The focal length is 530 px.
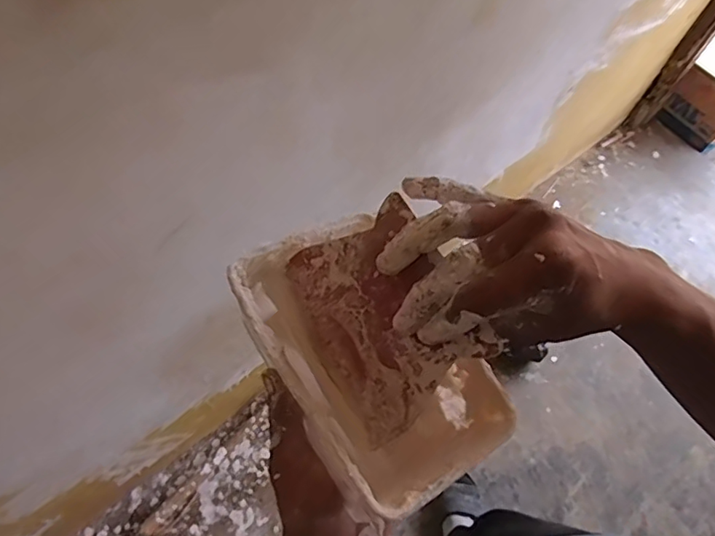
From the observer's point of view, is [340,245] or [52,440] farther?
[52,440]

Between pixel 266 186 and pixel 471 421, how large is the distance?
45.5 centimetres

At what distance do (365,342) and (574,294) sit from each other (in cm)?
12.0

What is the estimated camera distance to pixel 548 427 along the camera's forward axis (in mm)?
1369

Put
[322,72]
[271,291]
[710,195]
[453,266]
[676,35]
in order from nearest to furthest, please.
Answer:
[453,266] < [271,291] < [322,72] < [676,35] < [710,195]

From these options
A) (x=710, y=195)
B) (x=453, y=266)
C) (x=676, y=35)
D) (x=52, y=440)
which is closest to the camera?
(x=453, y=266)

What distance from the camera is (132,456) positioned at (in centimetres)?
108.0

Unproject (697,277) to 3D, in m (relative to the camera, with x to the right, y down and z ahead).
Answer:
(1.024, 0.030, 1.608)

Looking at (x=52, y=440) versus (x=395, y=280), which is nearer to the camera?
(x=395, y=280)

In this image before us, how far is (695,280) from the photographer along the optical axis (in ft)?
5.310

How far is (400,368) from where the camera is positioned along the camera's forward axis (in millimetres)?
308

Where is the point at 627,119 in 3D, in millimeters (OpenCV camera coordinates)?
(886, -485, 1751)

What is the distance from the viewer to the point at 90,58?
0.499 m

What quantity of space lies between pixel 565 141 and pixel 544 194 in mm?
172

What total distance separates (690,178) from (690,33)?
18.13 inches

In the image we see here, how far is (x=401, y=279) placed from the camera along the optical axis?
0.311 meters

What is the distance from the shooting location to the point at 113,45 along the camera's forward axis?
0.496m

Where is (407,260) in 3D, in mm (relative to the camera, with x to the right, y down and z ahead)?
(27, -4, 294)

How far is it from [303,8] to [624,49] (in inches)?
49.91

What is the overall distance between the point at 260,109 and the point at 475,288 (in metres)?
0.431

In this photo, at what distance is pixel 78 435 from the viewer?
833mm

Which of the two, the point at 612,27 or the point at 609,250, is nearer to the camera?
the point at 609,250

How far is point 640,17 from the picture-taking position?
3.760 ft
